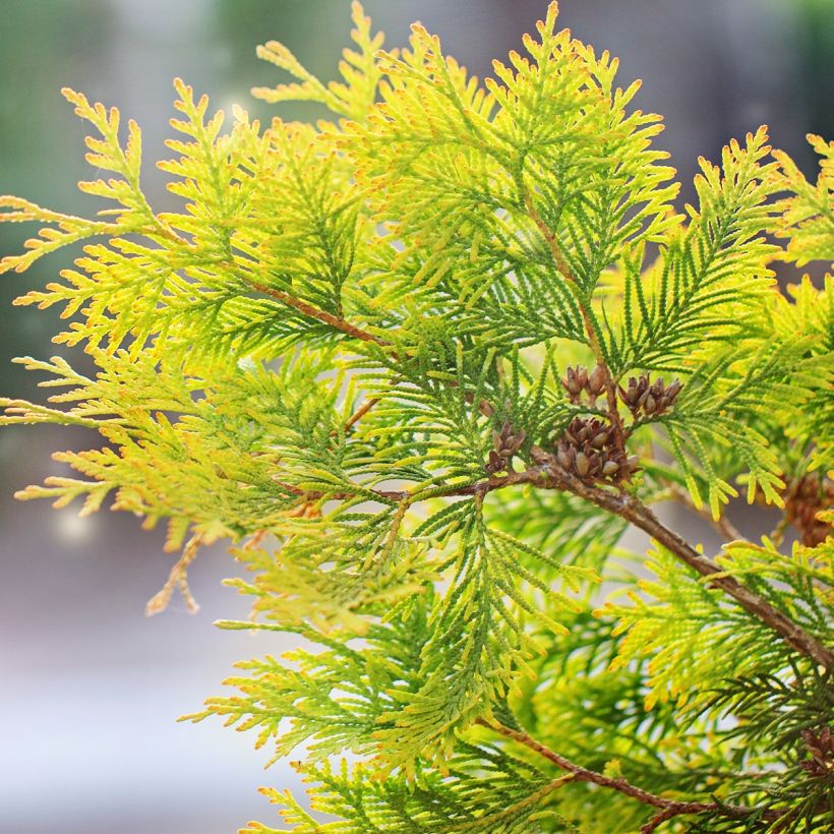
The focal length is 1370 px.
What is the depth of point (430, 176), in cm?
33.5
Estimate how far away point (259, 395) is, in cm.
35.3
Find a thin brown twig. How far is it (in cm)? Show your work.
Location: (318, 314)
Edge pixels: (249, 282), (390, 346)
Span in pixels = sqrt((390 - 249)**2 + (346 - 282)**2) = 155 px
Actual span ~ 4.0 cm
Distance = focal length * actual span / span in pixels = 1370 * 4.0 / 155 = 35.4 cm
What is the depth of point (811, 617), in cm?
38.4
